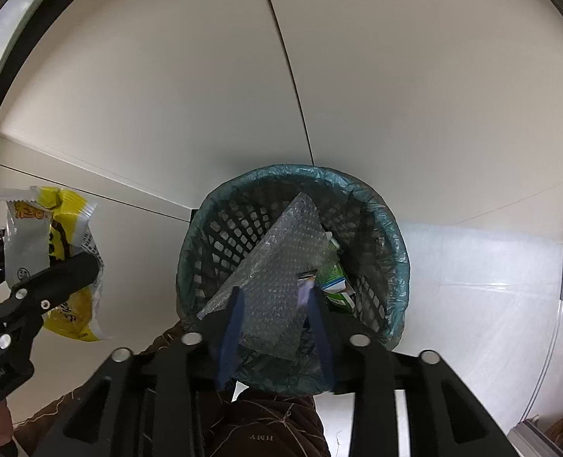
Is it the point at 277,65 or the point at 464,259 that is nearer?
the point at 277,65

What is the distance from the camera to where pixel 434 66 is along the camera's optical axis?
0.089 metres

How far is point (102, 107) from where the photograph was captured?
0.472ft

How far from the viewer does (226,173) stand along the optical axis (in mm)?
331

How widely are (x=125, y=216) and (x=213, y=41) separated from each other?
20.39 inches

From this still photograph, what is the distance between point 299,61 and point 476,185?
10.75 inches

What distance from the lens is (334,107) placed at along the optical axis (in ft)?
0.511

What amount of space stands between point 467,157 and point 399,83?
129 mm

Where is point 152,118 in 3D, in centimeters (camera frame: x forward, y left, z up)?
(17.7, 11.6, 10.0)

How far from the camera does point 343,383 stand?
6.4cm

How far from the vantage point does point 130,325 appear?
1.689 feet

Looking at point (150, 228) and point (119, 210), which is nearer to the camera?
point (119, 210)

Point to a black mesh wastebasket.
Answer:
[230, 231]

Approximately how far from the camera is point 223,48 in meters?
0.103

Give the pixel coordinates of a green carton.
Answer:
(335, 281)

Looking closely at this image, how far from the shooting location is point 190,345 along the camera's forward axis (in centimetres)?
7.4

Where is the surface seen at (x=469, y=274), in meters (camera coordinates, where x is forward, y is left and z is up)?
(0.611, -0.634, -0.148)

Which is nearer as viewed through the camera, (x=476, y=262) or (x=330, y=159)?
(x=330, y=159)

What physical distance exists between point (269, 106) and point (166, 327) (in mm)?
757

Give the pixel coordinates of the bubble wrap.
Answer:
(272,269)
